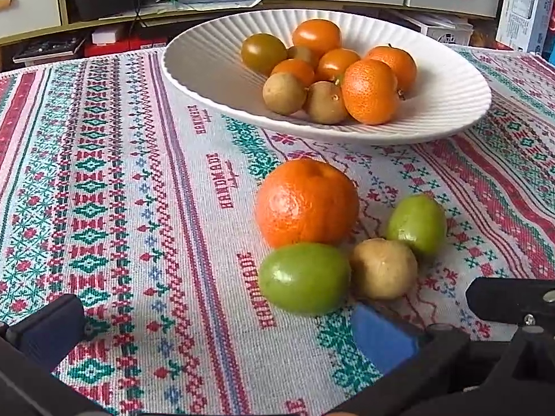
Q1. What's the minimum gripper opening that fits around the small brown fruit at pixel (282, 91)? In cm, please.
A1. Probably around 2.5 cm.

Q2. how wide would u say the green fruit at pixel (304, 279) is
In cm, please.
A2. About 3.3 cm across.

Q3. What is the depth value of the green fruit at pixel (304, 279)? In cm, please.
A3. Maybe 14.1 cm.

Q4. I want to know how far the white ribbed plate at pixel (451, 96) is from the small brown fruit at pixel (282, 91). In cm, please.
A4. Roughly 11.2 cm.

